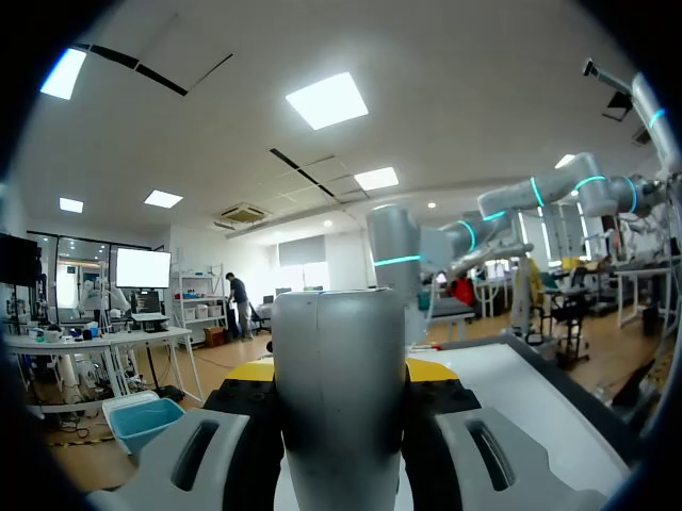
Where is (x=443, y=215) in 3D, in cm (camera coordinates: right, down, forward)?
(229.4, -112.5, 488.2)

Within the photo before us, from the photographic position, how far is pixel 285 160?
255.2cm

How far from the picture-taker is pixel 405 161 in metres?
2.88

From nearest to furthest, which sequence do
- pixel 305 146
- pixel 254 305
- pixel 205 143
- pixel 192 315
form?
pixel 205 143, pixel 305 146, pixel 192 315, pixel 254 305

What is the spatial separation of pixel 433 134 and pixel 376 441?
2888 millimetres

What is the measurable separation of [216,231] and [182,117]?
379.6 cm

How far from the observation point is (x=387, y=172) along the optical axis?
10.366 feet

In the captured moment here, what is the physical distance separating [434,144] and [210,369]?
4201mm

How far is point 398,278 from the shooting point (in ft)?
1.38

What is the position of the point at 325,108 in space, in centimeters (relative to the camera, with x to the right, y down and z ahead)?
(-18.7, -140.5, 168.3)

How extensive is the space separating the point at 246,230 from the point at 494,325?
5469mm

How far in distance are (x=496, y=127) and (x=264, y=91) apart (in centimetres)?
254.6

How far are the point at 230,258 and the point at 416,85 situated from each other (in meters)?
5.16

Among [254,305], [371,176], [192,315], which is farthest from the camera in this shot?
[254,305]

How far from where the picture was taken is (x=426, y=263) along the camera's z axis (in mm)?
470

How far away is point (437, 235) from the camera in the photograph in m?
0.46

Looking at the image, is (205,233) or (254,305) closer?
(205,233)

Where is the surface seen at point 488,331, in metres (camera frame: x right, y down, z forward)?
(2.189, 1.052, 2.862)

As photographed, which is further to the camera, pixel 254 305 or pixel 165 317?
pixel 254 305

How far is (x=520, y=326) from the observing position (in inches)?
68.02

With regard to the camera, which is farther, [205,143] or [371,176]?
[371,176]

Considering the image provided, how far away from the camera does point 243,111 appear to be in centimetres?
158.3

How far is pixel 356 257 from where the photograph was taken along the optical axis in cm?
508.9
